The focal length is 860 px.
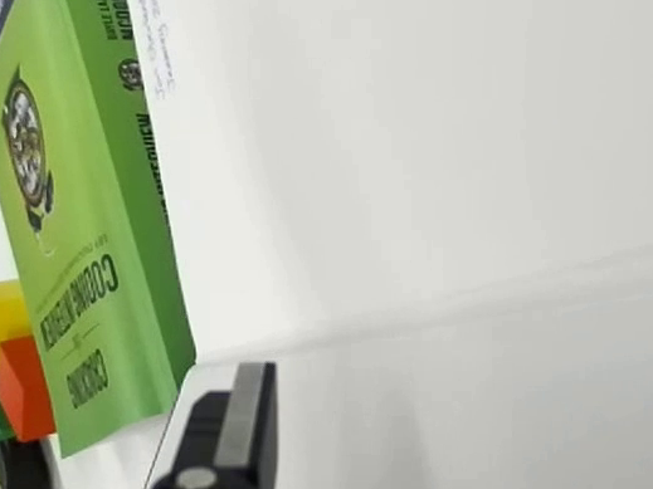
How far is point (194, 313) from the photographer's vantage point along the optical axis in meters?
0.359

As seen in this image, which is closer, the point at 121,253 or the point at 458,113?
the point at 458,113

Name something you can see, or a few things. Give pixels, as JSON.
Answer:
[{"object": "white inner cover", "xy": [540, 454]}]

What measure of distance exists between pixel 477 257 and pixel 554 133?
0.039 meters

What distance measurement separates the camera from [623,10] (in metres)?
0.175

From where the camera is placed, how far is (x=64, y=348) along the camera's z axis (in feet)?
1.535

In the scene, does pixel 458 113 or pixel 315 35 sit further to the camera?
pixel 315 35

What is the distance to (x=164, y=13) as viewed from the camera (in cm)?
35.0

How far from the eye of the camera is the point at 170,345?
377 mm

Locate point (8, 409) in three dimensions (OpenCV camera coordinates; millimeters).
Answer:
(-217, 113, 586)

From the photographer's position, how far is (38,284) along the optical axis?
0.491 metres

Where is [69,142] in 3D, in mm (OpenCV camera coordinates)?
(-122, -48, 415)

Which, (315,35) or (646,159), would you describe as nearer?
(646,159)

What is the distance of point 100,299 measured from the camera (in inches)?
15.92

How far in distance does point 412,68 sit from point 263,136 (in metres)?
0.082

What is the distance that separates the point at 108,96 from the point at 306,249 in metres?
0.167

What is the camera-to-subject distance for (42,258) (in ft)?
1.561
